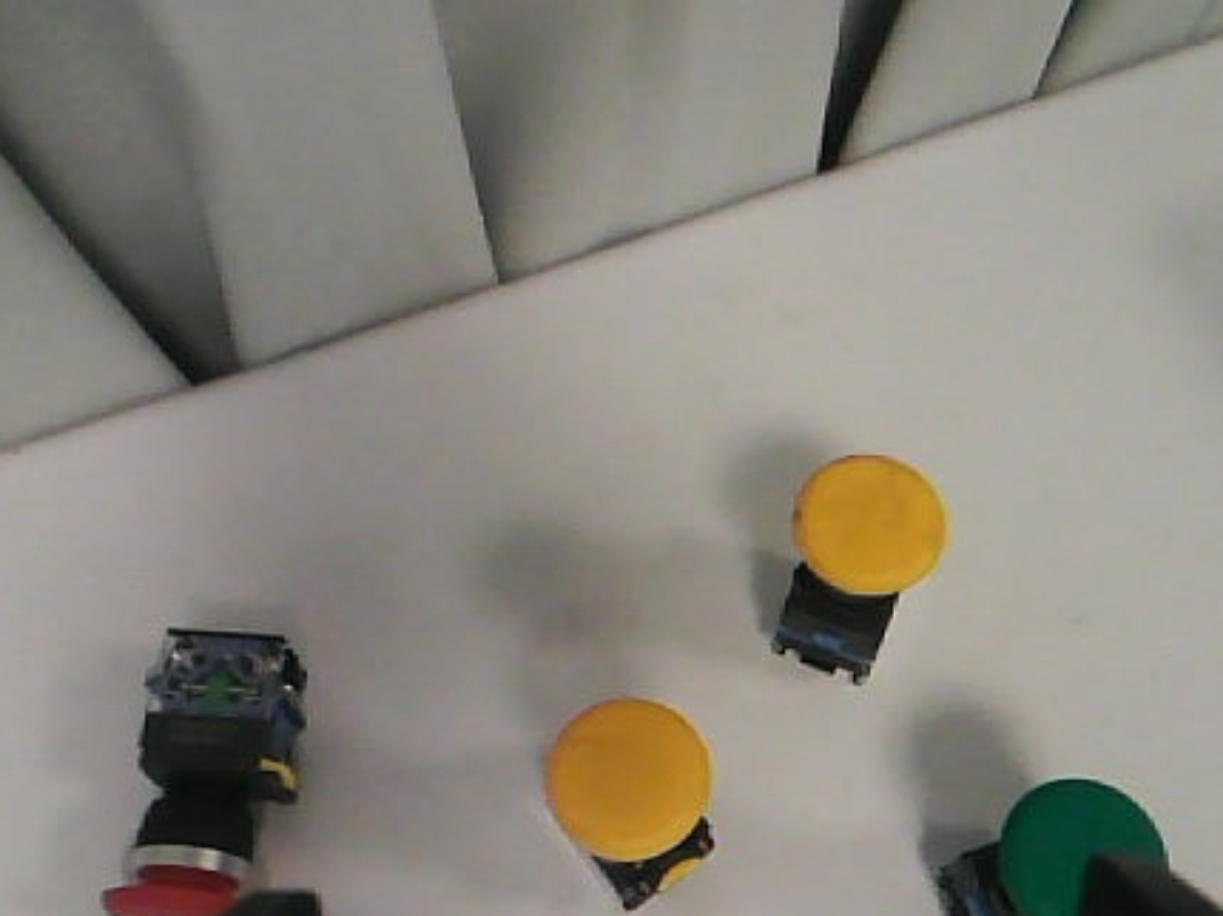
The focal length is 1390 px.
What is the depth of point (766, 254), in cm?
46.7
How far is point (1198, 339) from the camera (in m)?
0.463
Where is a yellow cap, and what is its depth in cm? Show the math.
Pixel: (868, 510)
Edges: (794, 524), (945, 524)
Size in the image = 945 - 794 = 151 px
True size ≈ 3.8 cm
Depth = focal length · true size / size in the image = 1390 · 3.8 / 151 = 35.0 cm
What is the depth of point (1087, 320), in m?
0.464
